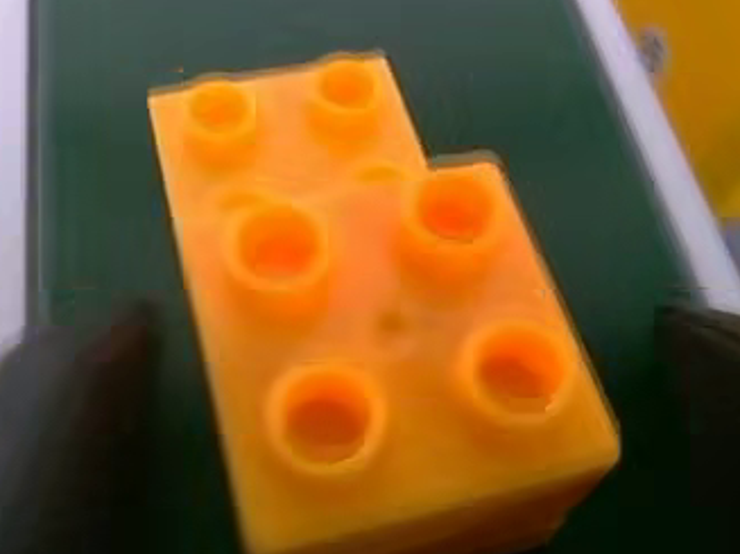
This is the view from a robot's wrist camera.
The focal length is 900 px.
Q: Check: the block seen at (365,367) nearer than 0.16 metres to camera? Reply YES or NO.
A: YES
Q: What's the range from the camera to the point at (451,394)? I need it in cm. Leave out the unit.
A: 8.4
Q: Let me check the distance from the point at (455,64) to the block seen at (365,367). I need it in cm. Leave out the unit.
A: 6.0
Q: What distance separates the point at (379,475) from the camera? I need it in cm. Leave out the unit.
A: 8.0
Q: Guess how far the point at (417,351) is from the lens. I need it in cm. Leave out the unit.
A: 8.6
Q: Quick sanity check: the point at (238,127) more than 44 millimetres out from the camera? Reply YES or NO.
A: YES
